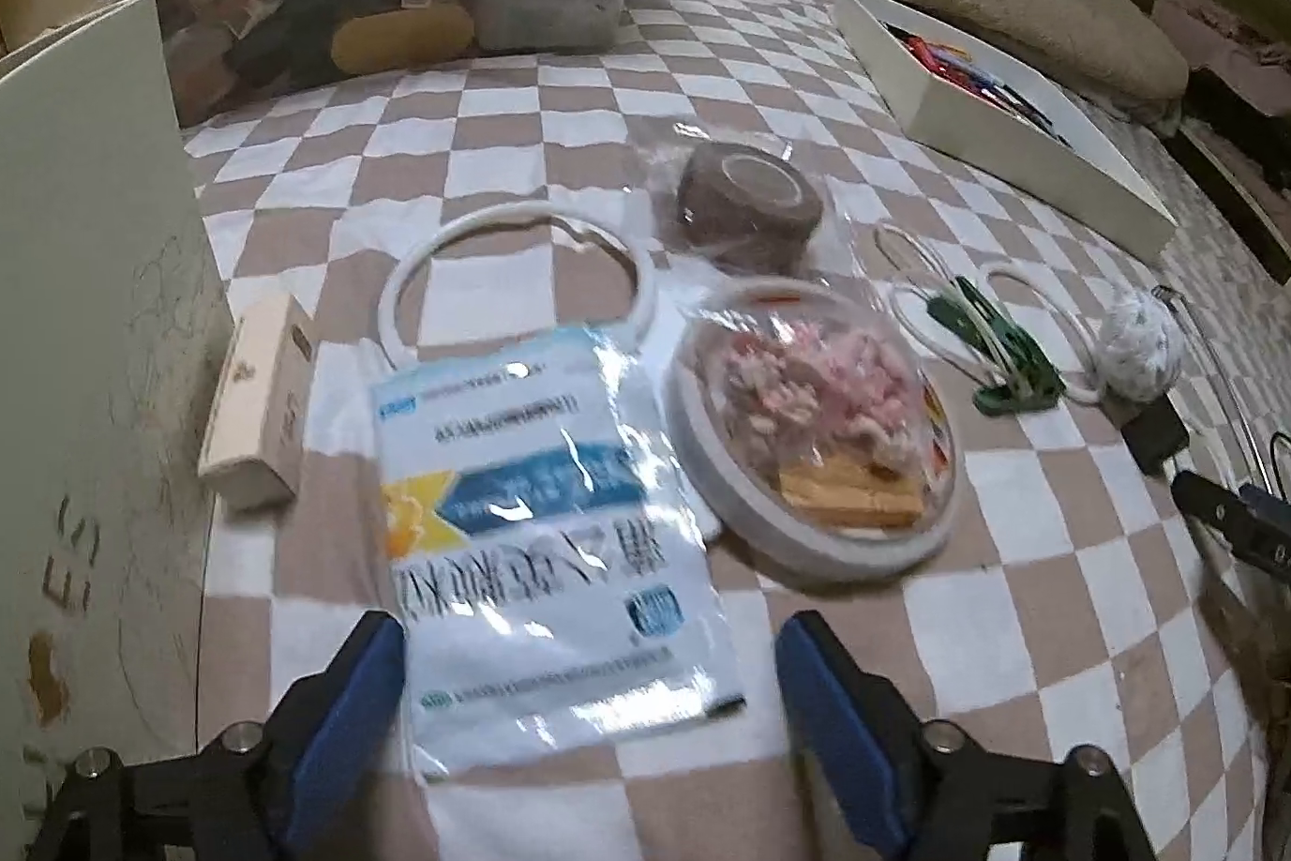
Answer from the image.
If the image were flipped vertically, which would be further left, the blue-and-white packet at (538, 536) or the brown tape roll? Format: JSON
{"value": "the blue-and-white packet"}
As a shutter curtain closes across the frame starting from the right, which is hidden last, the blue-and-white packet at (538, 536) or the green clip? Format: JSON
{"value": "the blue-and-white packet"}
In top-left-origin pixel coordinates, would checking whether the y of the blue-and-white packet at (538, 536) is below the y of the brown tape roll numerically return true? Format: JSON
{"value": "no"}
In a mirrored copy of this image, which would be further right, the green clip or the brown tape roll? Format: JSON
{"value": "the brown tape roll"}
